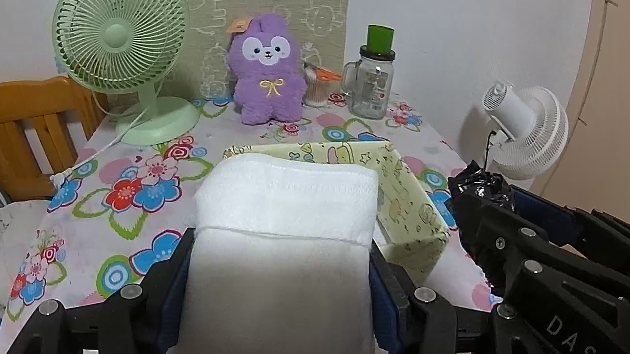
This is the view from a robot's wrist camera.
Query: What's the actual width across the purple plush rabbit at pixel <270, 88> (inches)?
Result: roughly 4.8 in
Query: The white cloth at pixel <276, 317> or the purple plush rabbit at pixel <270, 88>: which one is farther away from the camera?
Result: Farther: the purple plush rabbit
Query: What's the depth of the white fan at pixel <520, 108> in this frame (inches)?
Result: Approximately 22.6 in.
